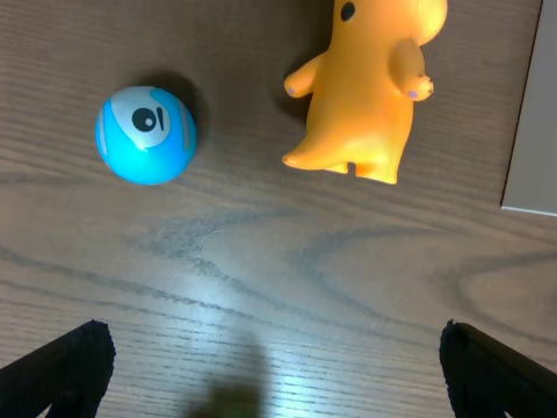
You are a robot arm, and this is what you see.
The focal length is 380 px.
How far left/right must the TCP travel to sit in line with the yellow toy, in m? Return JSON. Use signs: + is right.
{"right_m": 0.052}
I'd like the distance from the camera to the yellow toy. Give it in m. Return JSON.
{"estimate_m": 0.205}
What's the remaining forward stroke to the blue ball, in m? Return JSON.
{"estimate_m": 0.132}
